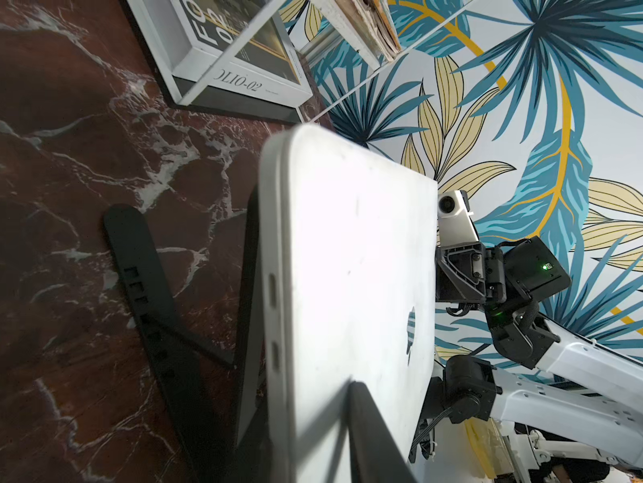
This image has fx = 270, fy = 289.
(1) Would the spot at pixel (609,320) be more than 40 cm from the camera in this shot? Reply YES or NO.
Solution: YES
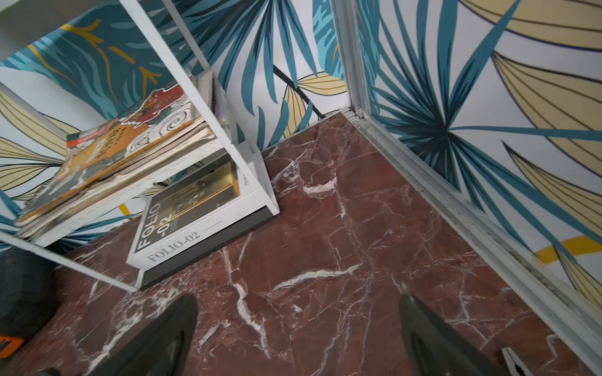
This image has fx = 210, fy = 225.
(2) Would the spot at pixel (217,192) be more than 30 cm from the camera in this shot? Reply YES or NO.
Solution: YES
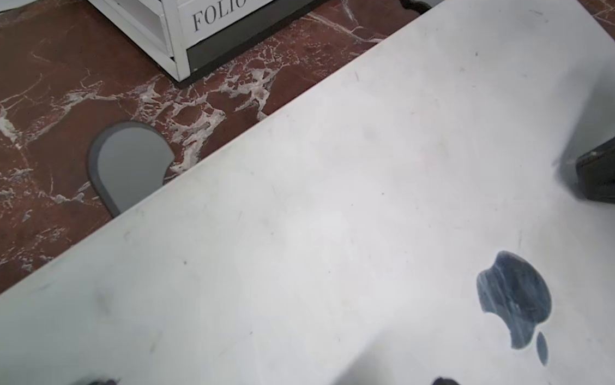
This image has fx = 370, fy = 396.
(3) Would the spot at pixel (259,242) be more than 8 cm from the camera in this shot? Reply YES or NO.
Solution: YES
